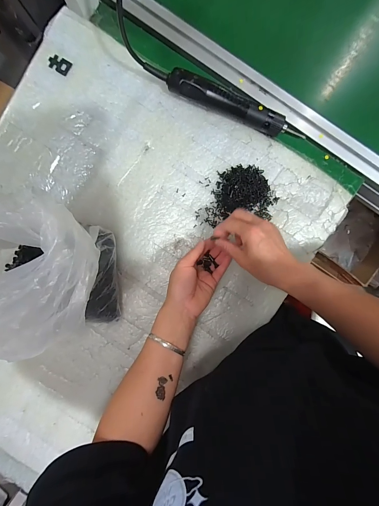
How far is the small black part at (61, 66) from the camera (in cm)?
43.6
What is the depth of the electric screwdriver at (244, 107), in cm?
40.5
